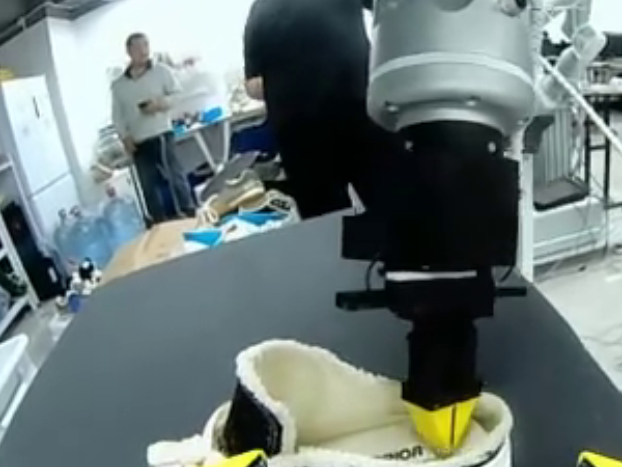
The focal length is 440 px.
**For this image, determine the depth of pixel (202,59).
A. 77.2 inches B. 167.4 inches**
B. 167.4 inches

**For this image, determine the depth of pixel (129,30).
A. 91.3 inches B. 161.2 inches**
B. 161.2 inches

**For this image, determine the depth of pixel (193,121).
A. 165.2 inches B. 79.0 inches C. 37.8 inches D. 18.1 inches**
A. 165.2 inches

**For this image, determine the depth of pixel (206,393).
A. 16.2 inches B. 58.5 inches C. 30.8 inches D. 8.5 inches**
A. 16.2 inches

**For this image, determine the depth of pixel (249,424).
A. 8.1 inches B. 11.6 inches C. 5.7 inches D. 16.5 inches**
A. 8.1 inches

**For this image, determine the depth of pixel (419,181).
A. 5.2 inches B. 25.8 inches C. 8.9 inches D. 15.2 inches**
C. 8.9 inches

